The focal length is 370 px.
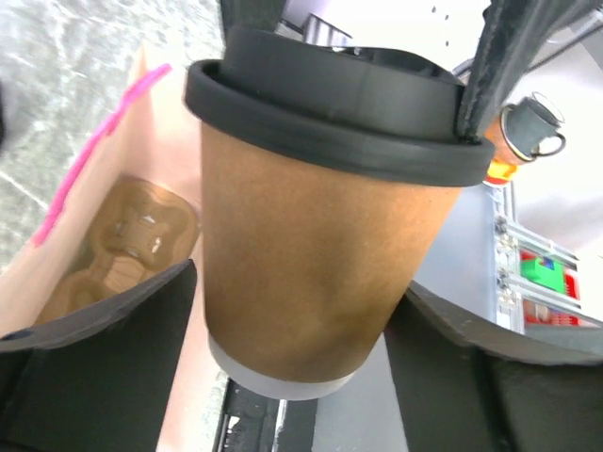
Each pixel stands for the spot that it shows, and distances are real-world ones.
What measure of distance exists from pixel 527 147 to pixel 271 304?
2.654ft

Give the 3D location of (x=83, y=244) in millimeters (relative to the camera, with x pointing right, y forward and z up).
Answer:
(-225, 380, -17)

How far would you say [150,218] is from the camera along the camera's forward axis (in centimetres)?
45.5

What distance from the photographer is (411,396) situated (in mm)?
104

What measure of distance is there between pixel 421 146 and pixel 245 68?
0.044 m

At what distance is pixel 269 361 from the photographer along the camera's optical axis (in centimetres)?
11.0

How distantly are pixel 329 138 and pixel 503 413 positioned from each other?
0.056 m

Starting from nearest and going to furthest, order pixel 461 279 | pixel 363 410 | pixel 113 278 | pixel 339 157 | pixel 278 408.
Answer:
1. pixel 339 157
2. pixel 113 278
3. pixel 278 408
4. pixel 363 410
5. pixel 461 279

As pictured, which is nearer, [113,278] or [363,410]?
[113,278]

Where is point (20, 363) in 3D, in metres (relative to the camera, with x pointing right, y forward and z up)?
(-0.044, 0.057, -0.021)

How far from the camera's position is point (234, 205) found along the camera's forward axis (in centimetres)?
8.9

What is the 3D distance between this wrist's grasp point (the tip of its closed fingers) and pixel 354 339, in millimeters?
50

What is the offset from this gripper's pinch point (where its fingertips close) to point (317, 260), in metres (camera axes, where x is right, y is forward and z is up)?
(0.010, -0.061, 0.010)

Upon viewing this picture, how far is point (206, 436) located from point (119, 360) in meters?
0.408

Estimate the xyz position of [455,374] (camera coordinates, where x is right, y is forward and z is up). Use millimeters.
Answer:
(32, 75, -30)

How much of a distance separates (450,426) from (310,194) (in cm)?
5.7

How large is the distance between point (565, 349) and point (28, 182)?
0.498 metres

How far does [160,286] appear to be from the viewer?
114mm

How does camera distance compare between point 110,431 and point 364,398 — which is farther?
point 364,398

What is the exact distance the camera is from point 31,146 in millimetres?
420

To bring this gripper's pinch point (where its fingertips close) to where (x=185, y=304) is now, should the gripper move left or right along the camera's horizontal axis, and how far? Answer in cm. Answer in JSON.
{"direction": "left", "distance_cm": 3.7}

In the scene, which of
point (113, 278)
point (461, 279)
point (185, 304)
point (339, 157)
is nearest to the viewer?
point (339, 157)

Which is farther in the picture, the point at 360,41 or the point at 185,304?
the point at 360,41

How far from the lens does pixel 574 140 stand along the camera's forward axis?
2.922 feet

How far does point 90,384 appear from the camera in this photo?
7.7 cm

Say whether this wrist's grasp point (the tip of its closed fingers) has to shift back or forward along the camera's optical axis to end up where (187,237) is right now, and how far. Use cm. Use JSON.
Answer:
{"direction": "forward", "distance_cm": 28.7}

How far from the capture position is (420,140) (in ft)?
0.244
